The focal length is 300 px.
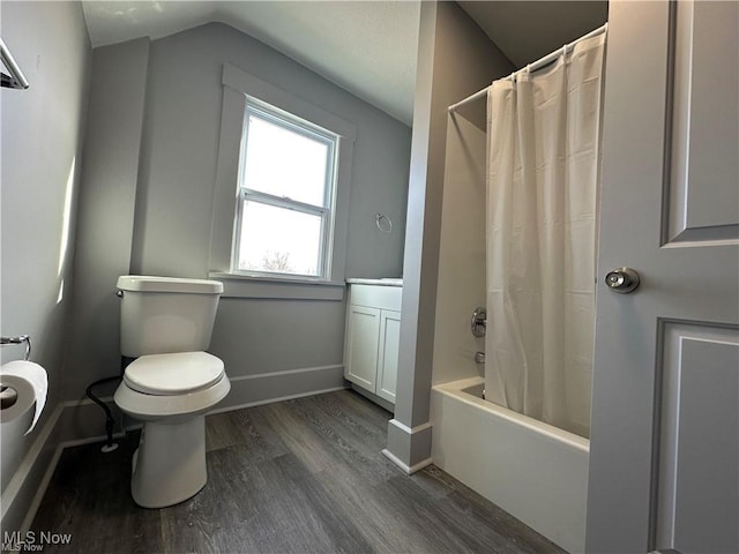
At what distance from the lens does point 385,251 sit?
2.50m

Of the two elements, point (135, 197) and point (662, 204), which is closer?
point (662, 204)

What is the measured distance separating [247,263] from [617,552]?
1.97 m

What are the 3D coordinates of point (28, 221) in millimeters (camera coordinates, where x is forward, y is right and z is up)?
(847, -969, 159)

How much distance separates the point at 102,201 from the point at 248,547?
62.4 inches

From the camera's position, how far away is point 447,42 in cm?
142

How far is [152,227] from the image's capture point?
1577 mm

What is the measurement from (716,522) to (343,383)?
190 cm

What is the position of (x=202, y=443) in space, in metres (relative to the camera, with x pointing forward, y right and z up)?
(1.15, -0.65, -0.65)

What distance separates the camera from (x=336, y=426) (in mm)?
1654

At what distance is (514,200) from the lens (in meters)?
1.29

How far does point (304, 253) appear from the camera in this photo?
2139 mm

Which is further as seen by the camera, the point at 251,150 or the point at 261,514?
the point at 251,150

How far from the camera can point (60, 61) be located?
99 cm

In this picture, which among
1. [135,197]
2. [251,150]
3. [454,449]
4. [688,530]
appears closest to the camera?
[688,530]

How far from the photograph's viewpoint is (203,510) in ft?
3.40

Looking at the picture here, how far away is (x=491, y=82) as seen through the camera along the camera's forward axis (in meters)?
1.63

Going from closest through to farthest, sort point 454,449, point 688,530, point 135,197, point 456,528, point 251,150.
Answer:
point 688,530
point 456,528
point 454,449
point 135,197
point 251,150

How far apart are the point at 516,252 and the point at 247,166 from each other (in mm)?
1656

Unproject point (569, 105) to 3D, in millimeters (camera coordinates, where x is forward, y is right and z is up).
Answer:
(1128, 758, 649)

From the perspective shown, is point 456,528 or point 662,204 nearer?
point 662,204

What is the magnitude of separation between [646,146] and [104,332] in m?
2.16

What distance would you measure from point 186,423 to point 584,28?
260 cm
